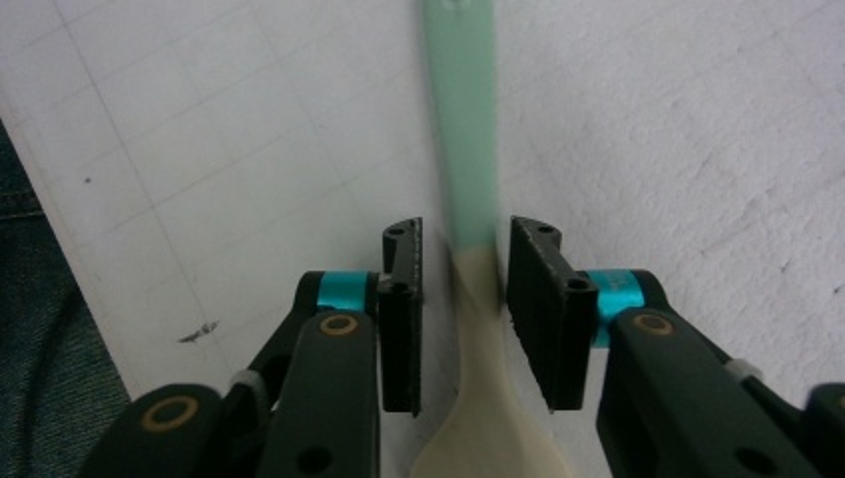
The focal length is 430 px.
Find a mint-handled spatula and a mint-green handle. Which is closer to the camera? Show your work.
Mint-handled spatula: at (491, 443), depth ≈ 9.2 cm
Mint-green handle: at (465, 64), depth ≈ 11.5 cm
Comparison: 9.2 < 11.5
Closer to the camera: mint-handled spatula
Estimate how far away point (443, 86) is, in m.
0.115
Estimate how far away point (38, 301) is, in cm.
17.9
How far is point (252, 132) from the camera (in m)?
0.116
